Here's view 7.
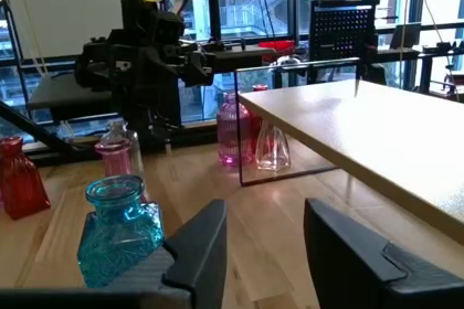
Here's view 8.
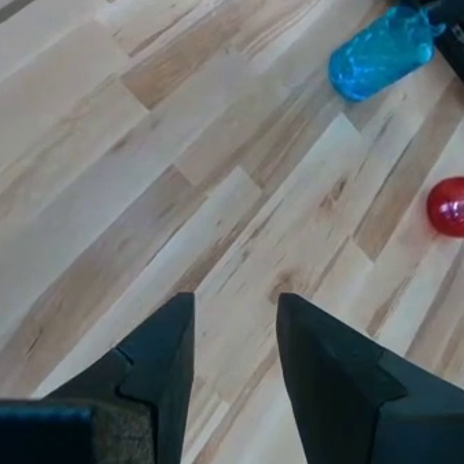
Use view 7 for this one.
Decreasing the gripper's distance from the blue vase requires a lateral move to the left.
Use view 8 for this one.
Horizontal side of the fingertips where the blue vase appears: right
